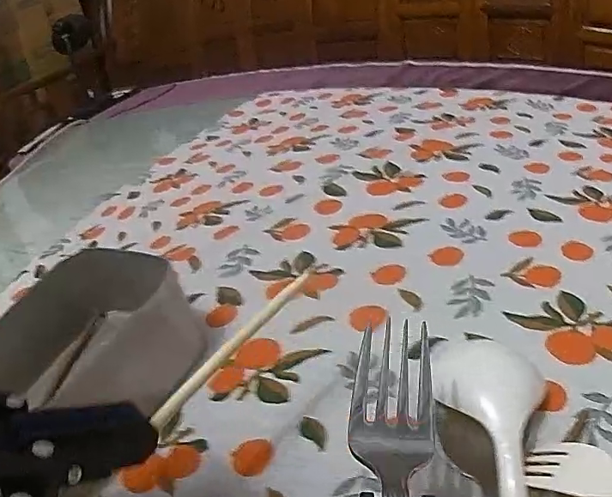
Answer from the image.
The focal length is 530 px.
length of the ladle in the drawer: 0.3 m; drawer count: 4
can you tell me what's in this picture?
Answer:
a cloth with an orange fruit and leaf print is spread over a surface, with a metal fork, a white spoon, a pale thin stick and a grey-brown open container near the camera.
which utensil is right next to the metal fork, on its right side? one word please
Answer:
spoon
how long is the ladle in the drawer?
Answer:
the ladle in the drawer is 0.3 m long.
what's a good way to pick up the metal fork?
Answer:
grip it by the handle and keep clear of the pointy tines.
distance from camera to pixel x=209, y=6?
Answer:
161.2 centimetres.
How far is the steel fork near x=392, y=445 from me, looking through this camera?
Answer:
12.8 centimetres.
